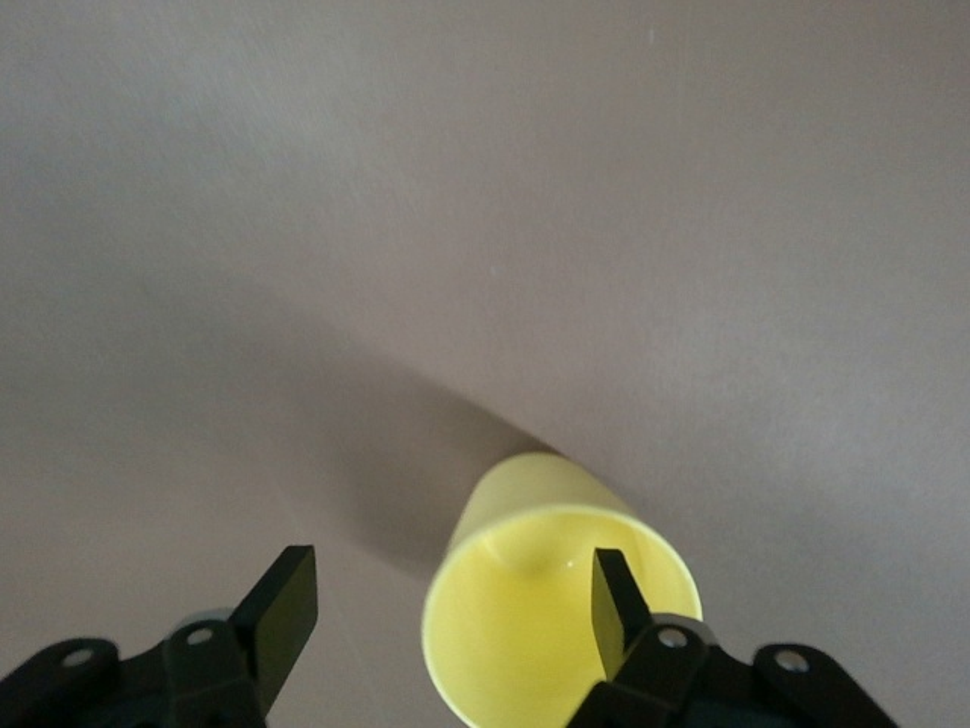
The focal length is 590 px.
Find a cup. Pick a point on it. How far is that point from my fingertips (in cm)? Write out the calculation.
Where the fingertips would meet: at (452, 592), depth: about 16.4 cm
Cup: at (506, 625), depth: about 20.6 cm
Ahead = object depth - fingertip depth = 20.6 - 16.4 = 4.2 cm
Right of the fingertips: about 1.6 cm
Down from the fingertips: about 2.8 cm
Distance = sqrt(ahead^2 + right^2 + down^2) = sqrt(4.2^2 + 1.6^2 + 2.8^2) = 5.3 cm
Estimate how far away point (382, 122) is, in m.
0.217
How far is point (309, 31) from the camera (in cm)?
21.2
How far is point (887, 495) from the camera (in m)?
0.238
